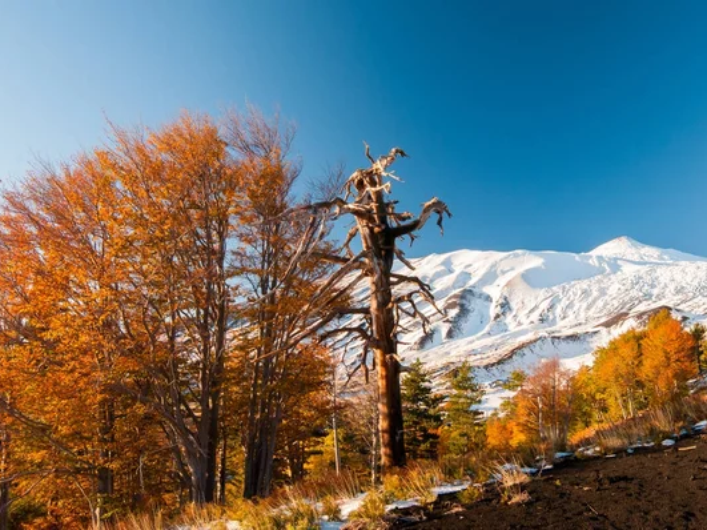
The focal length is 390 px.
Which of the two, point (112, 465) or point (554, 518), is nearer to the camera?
point (554, 518)

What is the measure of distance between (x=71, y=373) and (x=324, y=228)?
7917 mm

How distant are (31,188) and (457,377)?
33608 millimetres

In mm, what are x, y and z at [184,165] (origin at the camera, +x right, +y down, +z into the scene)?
(-4018, -2356, 9363)

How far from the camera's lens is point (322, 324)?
20.8 feet

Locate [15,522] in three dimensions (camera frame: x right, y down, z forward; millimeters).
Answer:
(-18755, 14285, 21905)

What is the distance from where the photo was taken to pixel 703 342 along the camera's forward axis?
196ft

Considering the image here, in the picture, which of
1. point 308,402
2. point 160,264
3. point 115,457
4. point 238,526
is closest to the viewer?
point 238,526

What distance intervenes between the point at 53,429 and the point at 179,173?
26.1ft

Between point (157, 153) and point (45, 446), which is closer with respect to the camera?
point (157, 153)

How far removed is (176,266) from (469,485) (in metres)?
7.39

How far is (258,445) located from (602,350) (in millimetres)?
64961

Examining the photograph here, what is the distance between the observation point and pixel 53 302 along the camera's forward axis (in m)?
8.88

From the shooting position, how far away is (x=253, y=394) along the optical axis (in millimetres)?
11045

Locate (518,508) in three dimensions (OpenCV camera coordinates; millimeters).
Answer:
(1595, 2349, 3795)

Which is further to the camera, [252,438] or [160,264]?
[252,438]

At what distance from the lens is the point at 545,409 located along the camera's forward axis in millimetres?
37661

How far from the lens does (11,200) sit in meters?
9.82

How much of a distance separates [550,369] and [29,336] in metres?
42.2

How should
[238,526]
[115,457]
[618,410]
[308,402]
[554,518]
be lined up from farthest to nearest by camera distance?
[618,410]
[308,402]
[115,457]
[238,526]
[554,518]

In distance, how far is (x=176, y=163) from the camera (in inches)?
371

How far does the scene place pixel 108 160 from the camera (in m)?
8.91

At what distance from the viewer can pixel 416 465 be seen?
243 inches
